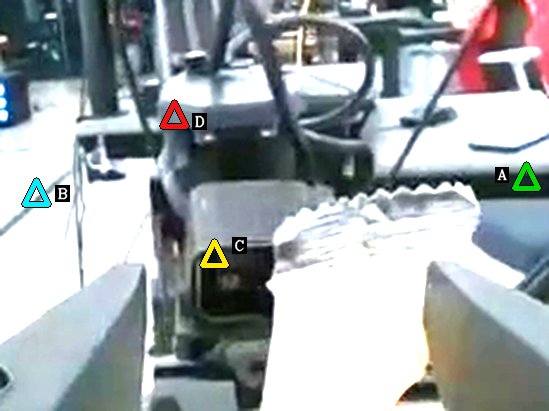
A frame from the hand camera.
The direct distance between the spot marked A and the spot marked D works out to 35 inches.
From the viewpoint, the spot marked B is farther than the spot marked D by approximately 177 inches.
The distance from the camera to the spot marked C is 12 inches.
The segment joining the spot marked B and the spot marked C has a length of 188 inches.
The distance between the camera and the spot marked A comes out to 44 inches.
